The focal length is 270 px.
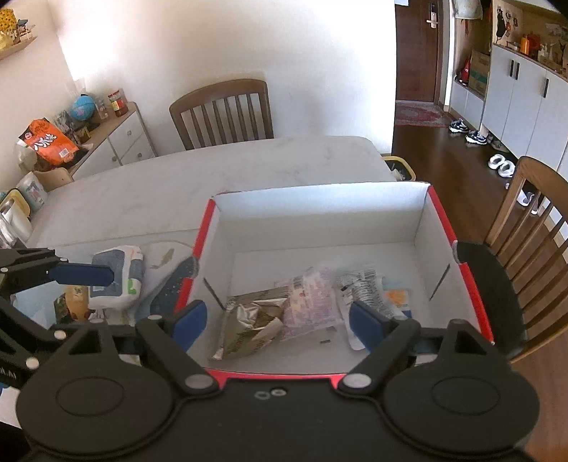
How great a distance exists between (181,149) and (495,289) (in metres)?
1.500

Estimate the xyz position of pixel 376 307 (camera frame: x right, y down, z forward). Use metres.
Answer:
(0.105, 0.086, 0.285)

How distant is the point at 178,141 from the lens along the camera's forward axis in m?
1.289

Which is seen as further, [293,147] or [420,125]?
[420,125]

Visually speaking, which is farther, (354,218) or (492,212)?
(492,212)

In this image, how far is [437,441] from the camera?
0.030 m

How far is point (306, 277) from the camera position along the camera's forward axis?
305mm

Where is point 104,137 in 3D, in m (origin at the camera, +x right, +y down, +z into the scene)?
(-0.760, -0.411, 0.912)

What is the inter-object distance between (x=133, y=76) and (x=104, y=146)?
0.408 metres

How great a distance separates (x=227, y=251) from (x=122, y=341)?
0.289 metres

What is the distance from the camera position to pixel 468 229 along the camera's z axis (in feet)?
4.205

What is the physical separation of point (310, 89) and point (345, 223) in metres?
0.985

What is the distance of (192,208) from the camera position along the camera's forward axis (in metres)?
0.491

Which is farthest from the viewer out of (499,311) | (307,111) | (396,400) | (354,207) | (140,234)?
(307,111)

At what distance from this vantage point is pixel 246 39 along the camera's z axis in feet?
3.043

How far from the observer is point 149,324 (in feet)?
0.273

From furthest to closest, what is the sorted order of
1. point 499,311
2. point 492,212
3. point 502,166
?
1. point 502,166
2. point 492,212
3. point 499,311

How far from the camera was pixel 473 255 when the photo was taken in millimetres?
676

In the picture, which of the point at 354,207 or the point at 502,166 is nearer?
the point at 354,207

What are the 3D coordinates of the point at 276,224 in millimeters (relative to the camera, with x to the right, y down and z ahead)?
(-9, -9, 355)

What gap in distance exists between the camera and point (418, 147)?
1878 millimetres

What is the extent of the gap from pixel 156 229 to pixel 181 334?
41.6 centimetres

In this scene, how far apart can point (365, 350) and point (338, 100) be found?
1151 mm
